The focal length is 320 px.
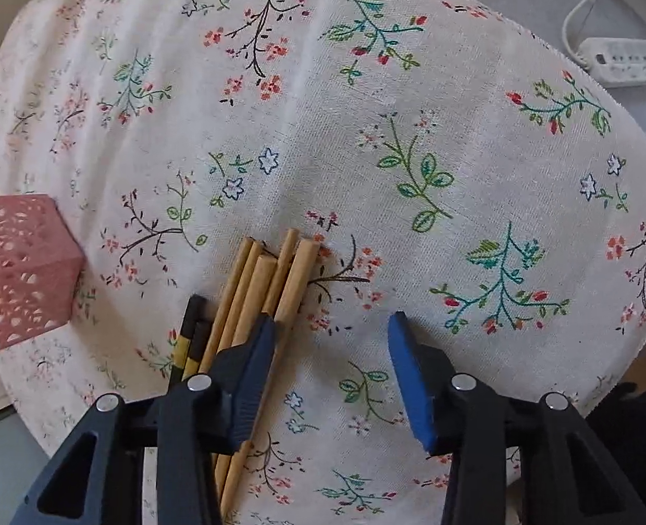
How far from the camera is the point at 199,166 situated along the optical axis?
5.03 inches

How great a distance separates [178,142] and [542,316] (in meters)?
0.17

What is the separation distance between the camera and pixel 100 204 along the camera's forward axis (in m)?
0.15

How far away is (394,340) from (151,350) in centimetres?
12.8

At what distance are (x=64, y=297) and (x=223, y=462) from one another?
0.14 metres

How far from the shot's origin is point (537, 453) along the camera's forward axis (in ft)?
0.17

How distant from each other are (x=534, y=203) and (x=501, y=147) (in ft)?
0.08

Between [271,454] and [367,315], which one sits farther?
[271,454]

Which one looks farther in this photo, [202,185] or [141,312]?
[141,312]

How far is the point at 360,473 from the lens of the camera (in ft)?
0.45

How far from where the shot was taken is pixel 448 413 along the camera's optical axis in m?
0.07

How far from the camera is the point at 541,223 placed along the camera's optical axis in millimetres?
99

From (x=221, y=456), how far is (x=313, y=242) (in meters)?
0.13

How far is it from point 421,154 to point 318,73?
2.00 inches

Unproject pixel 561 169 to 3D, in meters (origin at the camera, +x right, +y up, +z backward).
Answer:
(0.090, 0.034, -0.093)

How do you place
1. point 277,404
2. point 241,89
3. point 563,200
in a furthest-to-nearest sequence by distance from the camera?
point 277,404 → point 241,89 → point 563,200

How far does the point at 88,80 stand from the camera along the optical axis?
5.44 inches

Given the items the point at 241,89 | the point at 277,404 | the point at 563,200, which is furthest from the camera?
the point at 277,404

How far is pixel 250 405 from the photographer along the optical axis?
8.2cm

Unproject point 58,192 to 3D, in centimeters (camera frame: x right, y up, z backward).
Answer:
(-17.9, 4.3, -15.7)

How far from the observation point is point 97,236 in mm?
151

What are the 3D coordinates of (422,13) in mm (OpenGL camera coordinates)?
(39, 97, -94)
